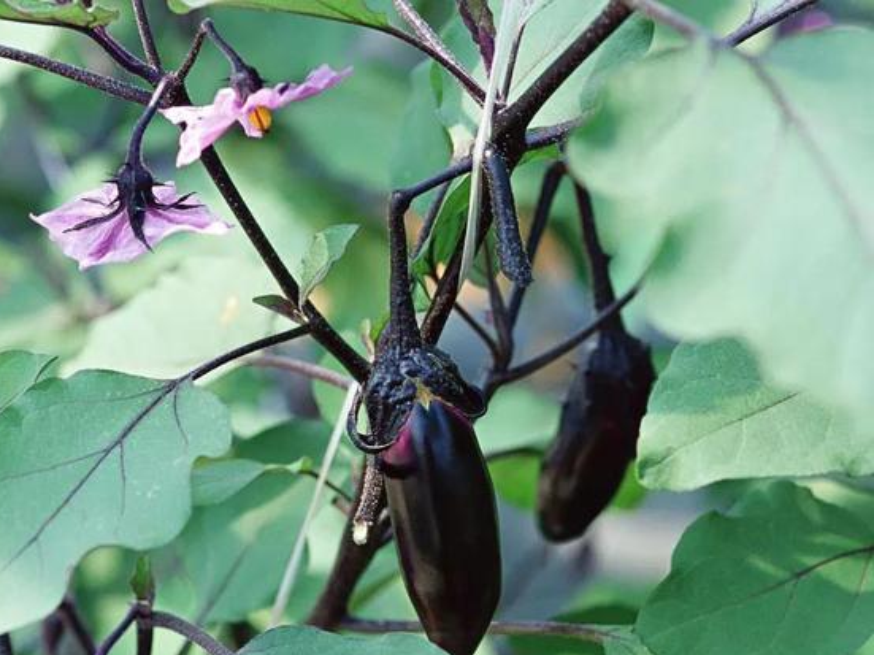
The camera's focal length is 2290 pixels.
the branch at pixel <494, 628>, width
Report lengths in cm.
That'd be about 0.3 cm.
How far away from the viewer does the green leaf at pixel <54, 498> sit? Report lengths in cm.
I'd estimate 57.7 cm.
